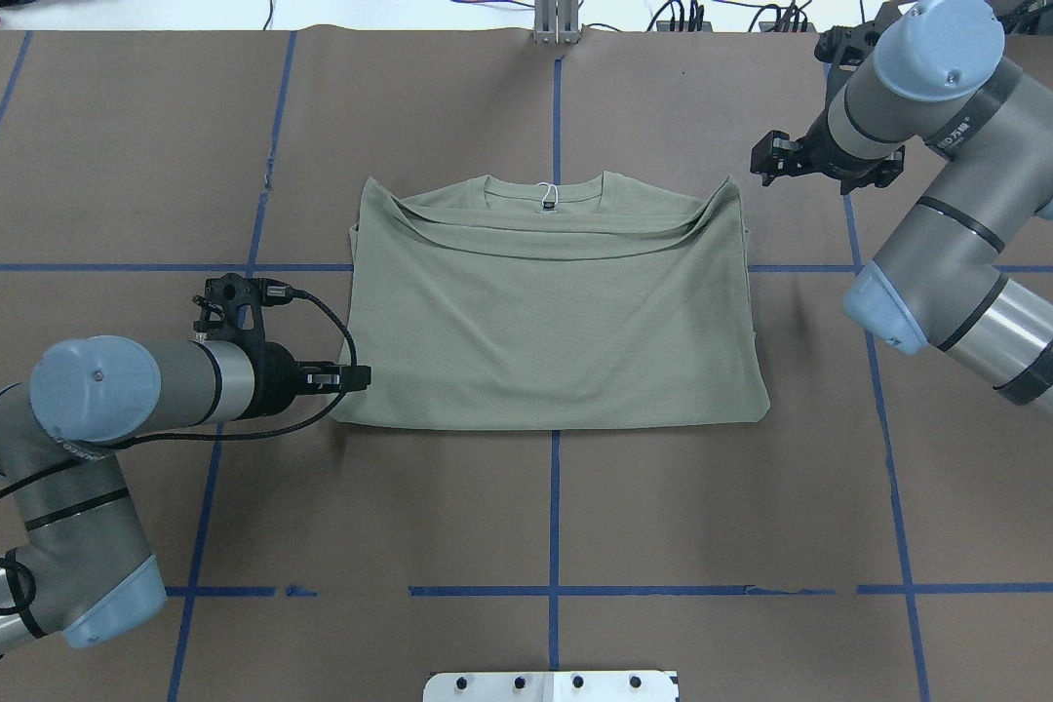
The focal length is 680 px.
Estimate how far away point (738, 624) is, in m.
0.75
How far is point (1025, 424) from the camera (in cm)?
82.9
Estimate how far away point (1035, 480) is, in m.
0.80
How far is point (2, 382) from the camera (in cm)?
83.0
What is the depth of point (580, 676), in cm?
71.2
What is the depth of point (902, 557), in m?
0.77
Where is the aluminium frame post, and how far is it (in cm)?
(556, 21), 99.1 cm
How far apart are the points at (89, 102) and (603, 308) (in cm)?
80.5
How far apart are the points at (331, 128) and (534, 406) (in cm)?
51.4
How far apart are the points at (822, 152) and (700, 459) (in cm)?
36.9
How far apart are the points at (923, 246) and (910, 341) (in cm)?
7.6
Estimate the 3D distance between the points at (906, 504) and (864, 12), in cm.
87.4
